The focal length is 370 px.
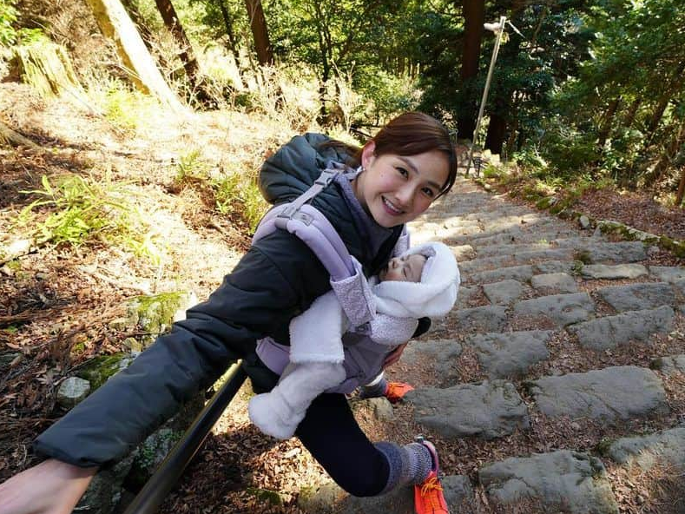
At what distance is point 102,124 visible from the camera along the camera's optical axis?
5057 mm

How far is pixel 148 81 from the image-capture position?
634 cm

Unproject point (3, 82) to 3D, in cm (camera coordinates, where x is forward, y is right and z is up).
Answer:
(588, -472, 249)

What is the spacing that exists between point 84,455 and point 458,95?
1354cm

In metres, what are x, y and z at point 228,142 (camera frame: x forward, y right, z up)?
(4.84, -1.38, 1.44)

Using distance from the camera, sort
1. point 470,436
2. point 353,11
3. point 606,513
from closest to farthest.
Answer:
point 606,513, point 470,436, point 353,11

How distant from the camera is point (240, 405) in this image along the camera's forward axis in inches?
83.8

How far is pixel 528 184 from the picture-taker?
25.9 feet

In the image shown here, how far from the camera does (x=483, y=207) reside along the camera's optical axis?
7.65 metres

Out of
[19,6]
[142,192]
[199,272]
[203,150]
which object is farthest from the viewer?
[19,6]

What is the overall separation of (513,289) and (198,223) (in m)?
2.95

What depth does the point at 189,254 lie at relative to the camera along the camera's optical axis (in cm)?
295

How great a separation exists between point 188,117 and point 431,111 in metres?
10.0

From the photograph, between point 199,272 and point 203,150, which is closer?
point 199,272

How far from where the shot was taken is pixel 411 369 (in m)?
2.56

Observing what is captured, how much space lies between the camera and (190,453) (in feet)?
3.78

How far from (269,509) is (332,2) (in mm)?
12664

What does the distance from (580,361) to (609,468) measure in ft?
3.08

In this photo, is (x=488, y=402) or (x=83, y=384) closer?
(x=83, y=384)

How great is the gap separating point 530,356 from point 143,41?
8578 millimetres

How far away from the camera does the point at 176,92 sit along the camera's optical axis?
705 cm

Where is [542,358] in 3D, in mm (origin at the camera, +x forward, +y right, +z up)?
(2393, 1376, -691)

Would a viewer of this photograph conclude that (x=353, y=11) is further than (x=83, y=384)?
Yes
